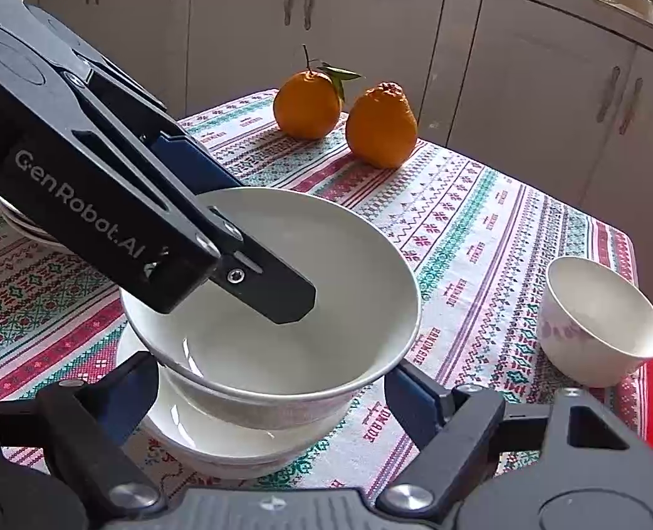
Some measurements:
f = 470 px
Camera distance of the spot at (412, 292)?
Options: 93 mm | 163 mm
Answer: 163 mm
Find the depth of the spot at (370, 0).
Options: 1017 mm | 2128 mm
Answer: 1017 mm
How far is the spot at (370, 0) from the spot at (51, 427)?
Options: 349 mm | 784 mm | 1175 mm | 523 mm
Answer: 1175 mm
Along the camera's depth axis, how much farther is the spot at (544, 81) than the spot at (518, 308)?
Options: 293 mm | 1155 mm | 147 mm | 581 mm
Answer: 581 mm
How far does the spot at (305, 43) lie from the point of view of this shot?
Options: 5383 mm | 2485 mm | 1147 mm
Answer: 1147 mm
